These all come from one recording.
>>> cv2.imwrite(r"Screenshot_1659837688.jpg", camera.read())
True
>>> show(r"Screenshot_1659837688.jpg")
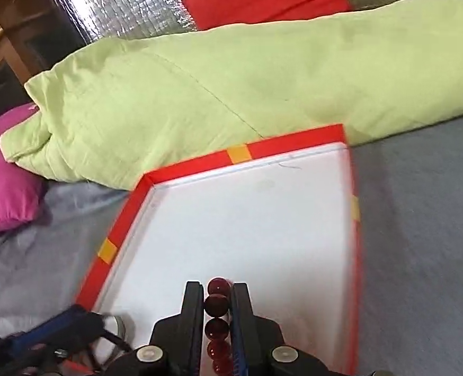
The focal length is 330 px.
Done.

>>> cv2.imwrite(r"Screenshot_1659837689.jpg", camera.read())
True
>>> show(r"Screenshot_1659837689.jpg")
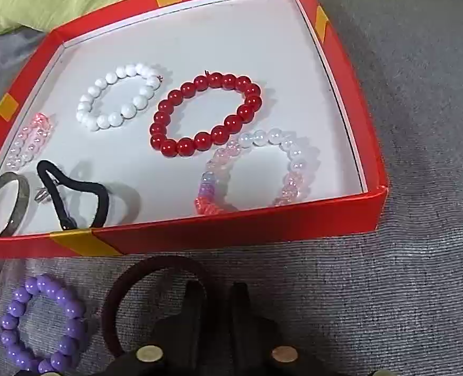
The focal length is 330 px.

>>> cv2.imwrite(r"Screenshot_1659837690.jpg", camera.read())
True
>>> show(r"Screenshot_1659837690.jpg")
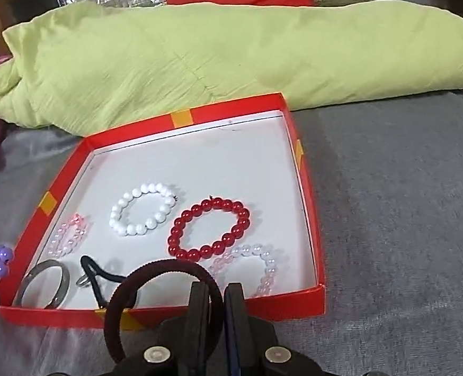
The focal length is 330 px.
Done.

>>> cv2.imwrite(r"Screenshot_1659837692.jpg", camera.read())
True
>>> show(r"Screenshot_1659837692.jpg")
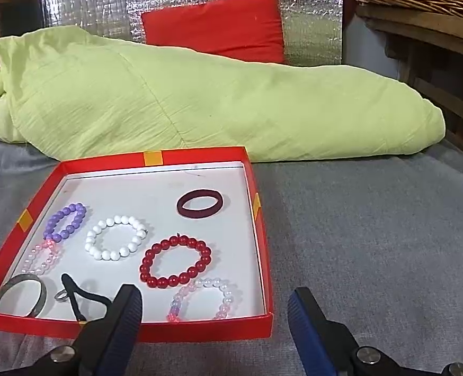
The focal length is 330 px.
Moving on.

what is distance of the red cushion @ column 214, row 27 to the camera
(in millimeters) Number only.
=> 870
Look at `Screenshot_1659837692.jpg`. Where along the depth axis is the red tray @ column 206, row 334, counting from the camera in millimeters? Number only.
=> 219
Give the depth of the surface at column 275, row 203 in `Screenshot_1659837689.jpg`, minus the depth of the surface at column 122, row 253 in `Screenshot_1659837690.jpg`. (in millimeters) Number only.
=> -116
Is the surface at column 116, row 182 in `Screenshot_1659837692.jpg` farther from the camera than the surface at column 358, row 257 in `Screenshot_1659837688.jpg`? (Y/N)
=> Y
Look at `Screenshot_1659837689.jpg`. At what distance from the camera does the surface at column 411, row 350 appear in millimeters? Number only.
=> 100
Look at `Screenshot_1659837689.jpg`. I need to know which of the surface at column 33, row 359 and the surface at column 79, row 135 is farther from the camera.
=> surface at column 79, row 135
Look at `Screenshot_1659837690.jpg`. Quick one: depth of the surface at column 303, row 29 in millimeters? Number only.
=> 376
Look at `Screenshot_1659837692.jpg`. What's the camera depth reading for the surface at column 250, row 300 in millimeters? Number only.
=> 254
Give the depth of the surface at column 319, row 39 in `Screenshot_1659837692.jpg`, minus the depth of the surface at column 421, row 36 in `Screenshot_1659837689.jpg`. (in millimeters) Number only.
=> 710
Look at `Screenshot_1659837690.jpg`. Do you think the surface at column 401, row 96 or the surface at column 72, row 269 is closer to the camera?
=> surface at column 72, row 269
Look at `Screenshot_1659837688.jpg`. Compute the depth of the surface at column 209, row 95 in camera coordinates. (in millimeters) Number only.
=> 373
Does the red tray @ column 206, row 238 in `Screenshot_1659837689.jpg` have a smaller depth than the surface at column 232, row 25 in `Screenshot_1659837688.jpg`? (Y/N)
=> Y
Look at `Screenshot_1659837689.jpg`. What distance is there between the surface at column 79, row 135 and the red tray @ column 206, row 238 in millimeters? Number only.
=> 137
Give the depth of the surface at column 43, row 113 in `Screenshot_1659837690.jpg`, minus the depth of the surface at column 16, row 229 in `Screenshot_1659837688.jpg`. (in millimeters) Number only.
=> -171
